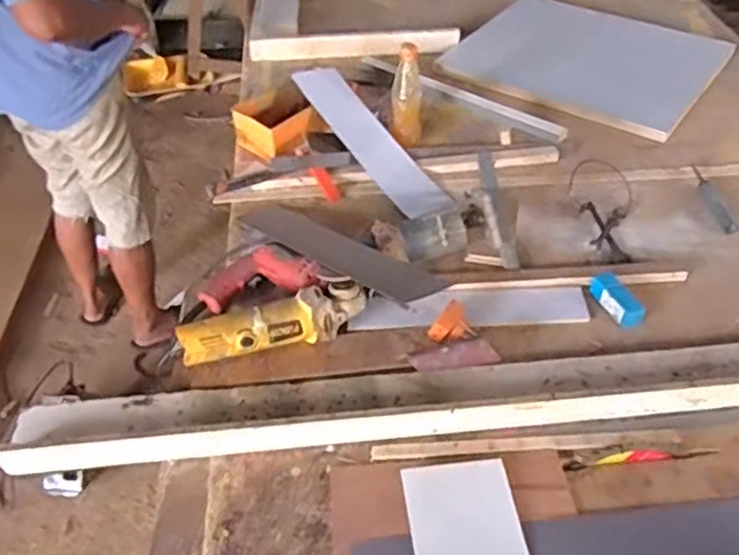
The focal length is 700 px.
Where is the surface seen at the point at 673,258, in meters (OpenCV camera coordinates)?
(0.493, -0.031, 1.136)

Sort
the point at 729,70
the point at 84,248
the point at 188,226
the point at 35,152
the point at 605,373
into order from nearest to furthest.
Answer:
1. the point at 605,373
2. the point at 729,70
3. the point at 35,152
4. the point at 84,248
5. the point at 188,226

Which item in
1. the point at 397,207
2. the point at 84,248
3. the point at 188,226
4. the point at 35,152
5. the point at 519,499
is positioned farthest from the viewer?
the point at 188,226

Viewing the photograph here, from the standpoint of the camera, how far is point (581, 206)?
1.228 m

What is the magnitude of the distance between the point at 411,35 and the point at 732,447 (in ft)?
3.808

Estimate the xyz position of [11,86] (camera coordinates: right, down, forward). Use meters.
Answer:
(-0.816, -0.436, 1.603)

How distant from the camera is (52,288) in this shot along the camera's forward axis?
2.263m

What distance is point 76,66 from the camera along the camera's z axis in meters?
1.476

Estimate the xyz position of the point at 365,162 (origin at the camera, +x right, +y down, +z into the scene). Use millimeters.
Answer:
(-7, -210, 1285)

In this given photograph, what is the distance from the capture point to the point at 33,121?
166.9 cm

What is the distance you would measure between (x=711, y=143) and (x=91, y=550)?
5.375 feet

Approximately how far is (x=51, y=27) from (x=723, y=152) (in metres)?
1.268

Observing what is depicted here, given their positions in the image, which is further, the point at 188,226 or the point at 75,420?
the point at 188,226

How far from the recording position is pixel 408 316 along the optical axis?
1029 mm

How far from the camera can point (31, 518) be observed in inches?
69.24

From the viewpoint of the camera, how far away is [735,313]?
1.052 m

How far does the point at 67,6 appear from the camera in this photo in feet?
4.194

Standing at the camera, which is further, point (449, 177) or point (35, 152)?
point (35, 152)

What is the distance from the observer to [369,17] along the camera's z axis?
6.697 ft

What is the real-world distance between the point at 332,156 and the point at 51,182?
937 millimetres

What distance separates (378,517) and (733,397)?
19.04 inches

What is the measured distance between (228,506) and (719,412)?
0.627 metres

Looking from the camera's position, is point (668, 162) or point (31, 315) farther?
point (31, 315)
